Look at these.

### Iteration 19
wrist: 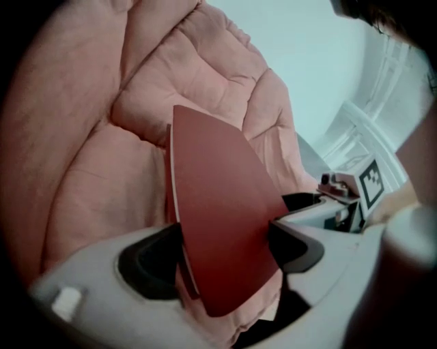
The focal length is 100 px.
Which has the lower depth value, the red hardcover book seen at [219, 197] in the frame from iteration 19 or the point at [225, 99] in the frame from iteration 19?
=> The red hardcover book seen at [219, 197] in the frame from iteration 19.

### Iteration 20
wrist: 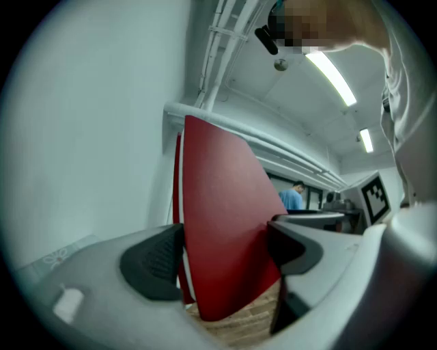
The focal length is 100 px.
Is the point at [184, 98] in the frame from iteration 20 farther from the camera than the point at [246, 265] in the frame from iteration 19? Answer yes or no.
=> Yes.

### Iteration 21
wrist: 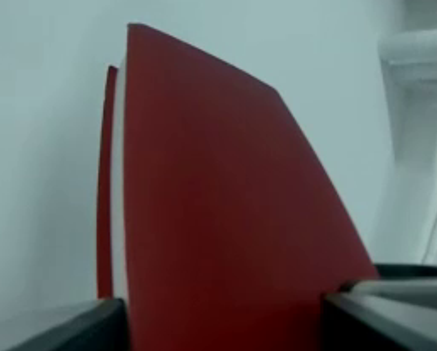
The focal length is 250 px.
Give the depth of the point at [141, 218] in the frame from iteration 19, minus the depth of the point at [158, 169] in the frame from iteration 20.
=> -131.3 centimeters.
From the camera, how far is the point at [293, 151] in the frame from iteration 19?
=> Approx. 28.4 centimeters.
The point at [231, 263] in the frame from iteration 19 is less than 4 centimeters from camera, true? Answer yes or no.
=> No.
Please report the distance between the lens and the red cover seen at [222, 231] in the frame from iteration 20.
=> Approx. 6.9 centimeters.
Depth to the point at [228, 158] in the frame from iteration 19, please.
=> Approx. 13.5 centimeters.
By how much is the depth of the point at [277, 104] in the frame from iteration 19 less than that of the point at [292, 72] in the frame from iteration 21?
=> 46.8 centimeters.
